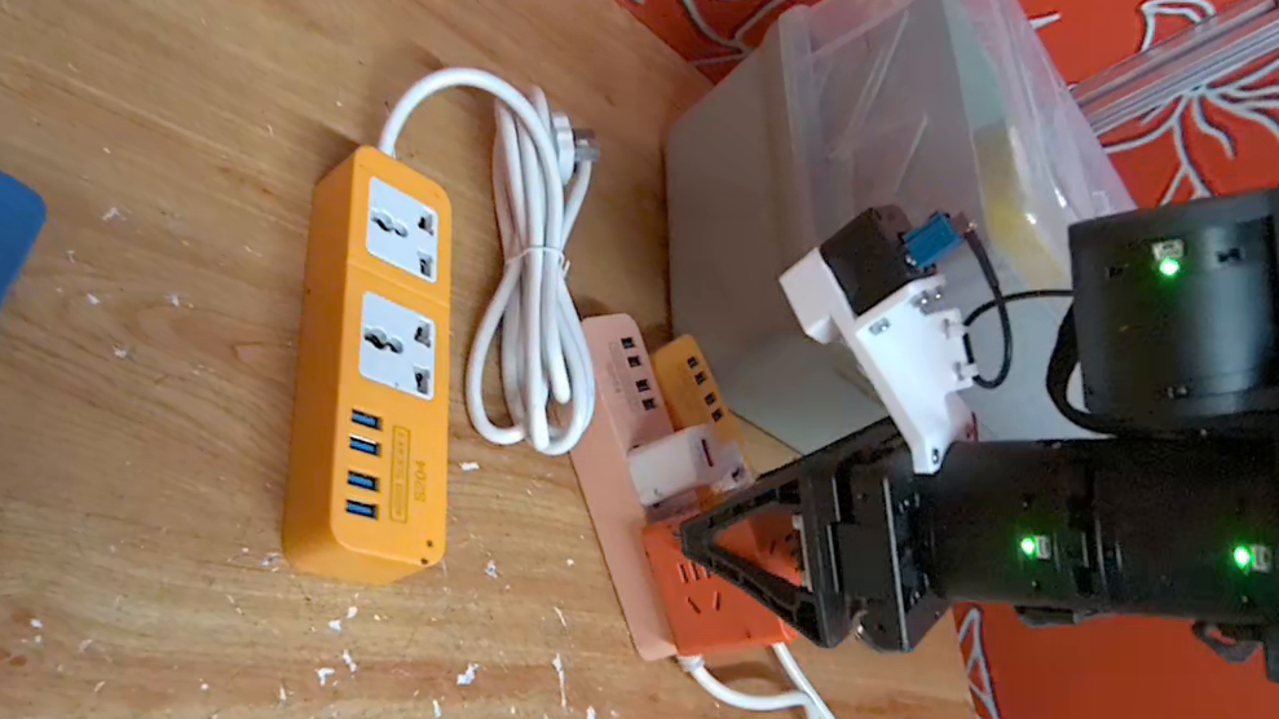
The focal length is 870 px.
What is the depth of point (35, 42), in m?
0.294
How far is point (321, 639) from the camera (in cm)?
30.8
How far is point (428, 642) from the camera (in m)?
0.340
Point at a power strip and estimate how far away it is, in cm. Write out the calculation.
Pixel: (367, 470)
Edges: (299, 359), (441, 371)
Apparent size = sqrt((441 - 299)^2 + (371 - 359)^2) = 143 px
Real size: about 5.3 cm
Depth = focal length * real size / apparent size = 870 * 5.3 / 143 = 32.2 cm
